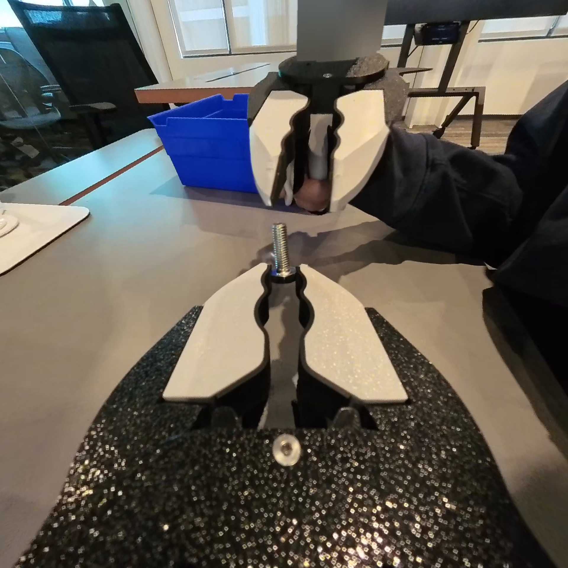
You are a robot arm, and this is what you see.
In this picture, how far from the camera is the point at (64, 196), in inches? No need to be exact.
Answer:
16 inches
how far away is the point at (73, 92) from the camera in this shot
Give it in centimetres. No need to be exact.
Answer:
103 centimetres
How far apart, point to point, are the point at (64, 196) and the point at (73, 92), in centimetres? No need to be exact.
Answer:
107 centimetres
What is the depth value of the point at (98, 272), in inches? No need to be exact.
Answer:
10 inches
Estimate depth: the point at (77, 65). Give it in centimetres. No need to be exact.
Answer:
104 centimetres
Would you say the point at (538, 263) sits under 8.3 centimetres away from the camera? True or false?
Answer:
False
